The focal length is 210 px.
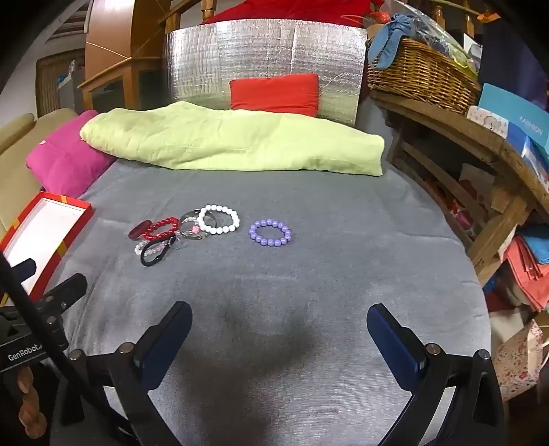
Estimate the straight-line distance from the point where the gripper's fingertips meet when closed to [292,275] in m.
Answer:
0.133

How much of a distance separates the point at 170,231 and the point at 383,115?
109.7cm

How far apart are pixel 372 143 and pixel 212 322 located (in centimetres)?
50.1

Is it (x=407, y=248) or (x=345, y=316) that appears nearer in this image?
(x=345, y=316)

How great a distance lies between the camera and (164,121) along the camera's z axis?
1.726ft

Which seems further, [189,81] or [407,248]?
[189,81]

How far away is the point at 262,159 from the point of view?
47.0 cm

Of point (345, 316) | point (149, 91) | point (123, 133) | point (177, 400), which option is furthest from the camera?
point (149, 91)

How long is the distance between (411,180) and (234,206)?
0.504 metres

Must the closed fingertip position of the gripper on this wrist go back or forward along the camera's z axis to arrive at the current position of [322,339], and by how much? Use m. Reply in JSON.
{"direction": "forward", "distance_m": 0.073}

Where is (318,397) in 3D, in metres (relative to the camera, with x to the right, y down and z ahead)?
(0.039, 0.148, 0.159)

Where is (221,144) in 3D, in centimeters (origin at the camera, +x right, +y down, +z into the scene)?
(-13.6, -23.6, 45.9)

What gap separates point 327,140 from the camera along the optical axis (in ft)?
1.493

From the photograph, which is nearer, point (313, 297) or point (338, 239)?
point (313, 297)

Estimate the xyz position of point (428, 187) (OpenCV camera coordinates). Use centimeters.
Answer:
(72.2, -26.3, 80.3)

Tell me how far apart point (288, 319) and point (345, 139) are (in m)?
0.432

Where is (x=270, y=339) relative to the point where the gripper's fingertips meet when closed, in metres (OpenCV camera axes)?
(-0.009, 0.064, 0.072)

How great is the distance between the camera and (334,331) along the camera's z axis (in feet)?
0.684

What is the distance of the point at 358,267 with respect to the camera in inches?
10.89

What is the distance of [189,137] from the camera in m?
0.444

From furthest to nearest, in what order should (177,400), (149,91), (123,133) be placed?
(149,91)
(123,133)
(177,400)

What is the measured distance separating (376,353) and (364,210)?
267mm

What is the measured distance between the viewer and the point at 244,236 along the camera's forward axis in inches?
12.08

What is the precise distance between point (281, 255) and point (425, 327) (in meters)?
0.221

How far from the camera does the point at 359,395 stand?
6.20 inches

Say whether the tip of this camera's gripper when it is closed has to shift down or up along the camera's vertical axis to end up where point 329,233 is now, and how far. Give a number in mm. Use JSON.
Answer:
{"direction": "up", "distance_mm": 50}

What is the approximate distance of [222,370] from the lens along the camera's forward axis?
0.569ft
